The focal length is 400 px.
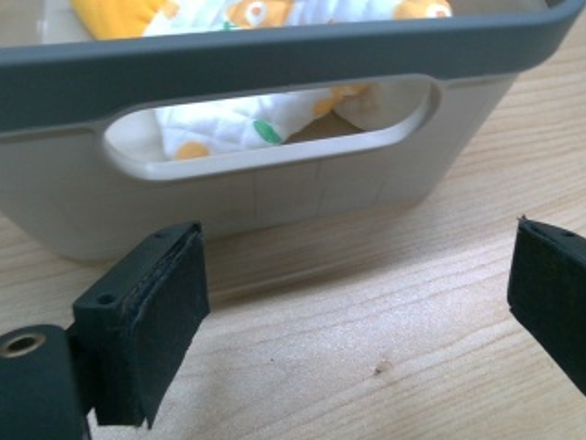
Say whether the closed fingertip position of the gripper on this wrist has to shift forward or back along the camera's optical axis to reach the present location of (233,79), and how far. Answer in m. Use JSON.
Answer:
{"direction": "back", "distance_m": 0.029}

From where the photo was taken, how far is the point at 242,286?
14.7 cm

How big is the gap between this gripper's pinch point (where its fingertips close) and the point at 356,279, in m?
0.043

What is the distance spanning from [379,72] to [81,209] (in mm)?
90

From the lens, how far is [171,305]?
0.079 metres

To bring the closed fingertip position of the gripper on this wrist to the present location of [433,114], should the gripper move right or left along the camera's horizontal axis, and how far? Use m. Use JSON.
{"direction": "right", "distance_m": 0.023}

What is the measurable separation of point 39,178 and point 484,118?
0.425ft

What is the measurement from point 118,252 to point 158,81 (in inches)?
3.29

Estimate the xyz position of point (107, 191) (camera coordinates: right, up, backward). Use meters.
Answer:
(-0.050, 0.008, -0.110)

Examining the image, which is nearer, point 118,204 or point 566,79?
point 118,204

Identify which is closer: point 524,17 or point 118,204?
point 524,17

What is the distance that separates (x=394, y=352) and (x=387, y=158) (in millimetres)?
68

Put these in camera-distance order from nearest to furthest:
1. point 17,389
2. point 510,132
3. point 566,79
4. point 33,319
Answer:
point 17,389 < point 33,319 < point 510,132 < point 566,79

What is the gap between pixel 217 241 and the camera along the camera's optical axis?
15.7 centimetres

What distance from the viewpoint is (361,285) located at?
151 mm

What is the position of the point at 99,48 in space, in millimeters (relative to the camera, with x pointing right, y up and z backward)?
(-34, 31, -73)

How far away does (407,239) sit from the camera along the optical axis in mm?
163

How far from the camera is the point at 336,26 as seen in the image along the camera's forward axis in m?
0.083

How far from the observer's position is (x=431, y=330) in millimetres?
143

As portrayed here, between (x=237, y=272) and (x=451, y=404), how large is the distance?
8.8 centimetres

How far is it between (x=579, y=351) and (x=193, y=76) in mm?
92

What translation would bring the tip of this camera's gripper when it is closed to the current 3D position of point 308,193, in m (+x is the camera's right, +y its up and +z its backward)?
(-0.011, 0.017, -0.023)

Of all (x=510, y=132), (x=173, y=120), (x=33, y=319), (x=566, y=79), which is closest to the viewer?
(x=33, y=319)

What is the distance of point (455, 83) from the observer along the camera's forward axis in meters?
0.101

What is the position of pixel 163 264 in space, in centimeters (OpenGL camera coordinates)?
(-2.5, -0.9, -8.0)

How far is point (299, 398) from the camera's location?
0.421 ft

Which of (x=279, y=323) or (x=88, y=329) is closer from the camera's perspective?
(x=88, y=329)
